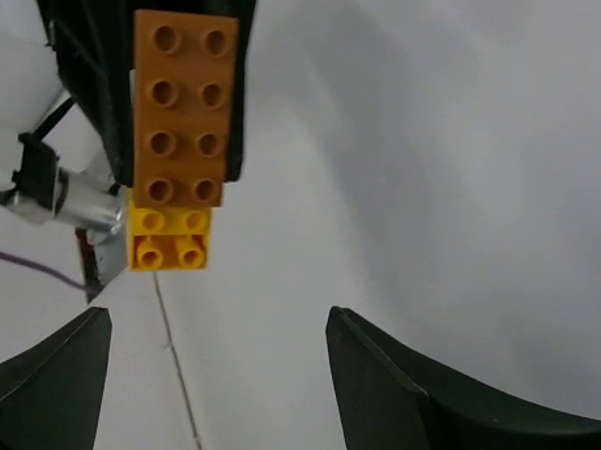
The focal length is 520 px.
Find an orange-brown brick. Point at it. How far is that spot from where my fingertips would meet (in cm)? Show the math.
Where the fingertips would meet: at (218, 321), depth ~ 14.9 cm
Orange-brown brick: at (184, 51), depth ~ 16.2 cm
Ahead = object depth - fingertip depth = 16.2 - 14.9 = 1.3 cm
Right of the fingertips ~ -1.1 cm
Down from the fingertips ~ -8.3 cm
Total distance = sqrt(ahead**2 + right**2 + down**2) = sqrt(1.3**2 + (-1.1)**2 + (-8.3)**2) = 8.5 cm
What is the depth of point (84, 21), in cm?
19.9
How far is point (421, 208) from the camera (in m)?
0.37
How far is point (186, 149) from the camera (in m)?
0.17
